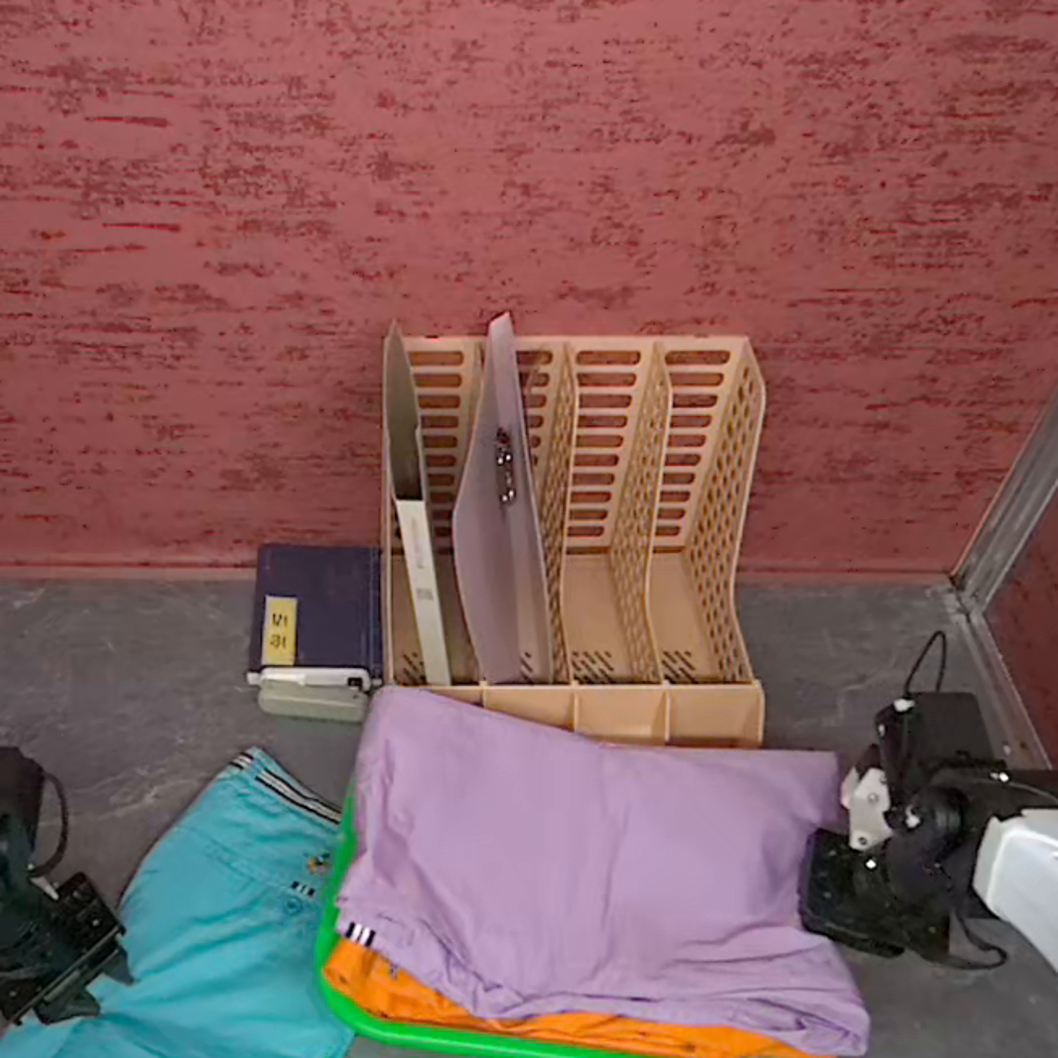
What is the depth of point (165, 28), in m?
0.843
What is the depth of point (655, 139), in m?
0.907
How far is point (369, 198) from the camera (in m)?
0.943
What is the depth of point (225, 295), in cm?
101.2
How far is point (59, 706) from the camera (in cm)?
112.7
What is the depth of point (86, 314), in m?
1.028
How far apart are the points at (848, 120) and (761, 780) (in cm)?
51.1
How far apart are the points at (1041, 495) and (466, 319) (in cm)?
60.5
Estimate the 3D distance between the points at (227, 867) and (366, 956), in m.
0.200
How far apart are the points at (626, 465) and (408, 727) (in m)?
0.405
